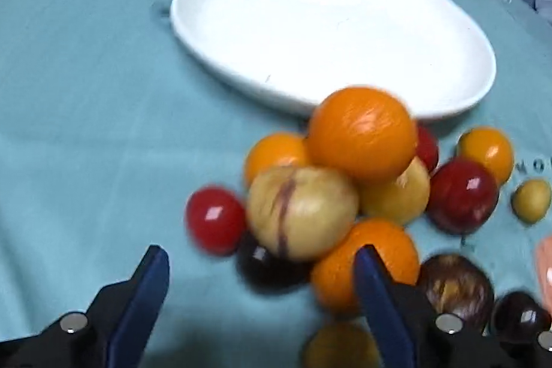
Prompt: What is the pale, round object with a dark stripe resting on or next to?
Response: It is resting on top of other round, fruit-like objects in the pile, including a dark one.

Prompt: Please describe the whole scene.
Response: A pile of round, fruit-like objects in orange, red, yellow and dark colours sits on a blue-green cloth. A white dish is behind them. Two dark gripper fingers reach in from the bottom of the view.

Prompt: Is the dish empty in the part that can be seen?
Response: Yes, it looks empty.

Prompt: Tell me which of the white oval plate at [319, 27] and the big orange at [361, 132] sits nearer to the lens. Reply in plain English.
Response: Closer: the big orange

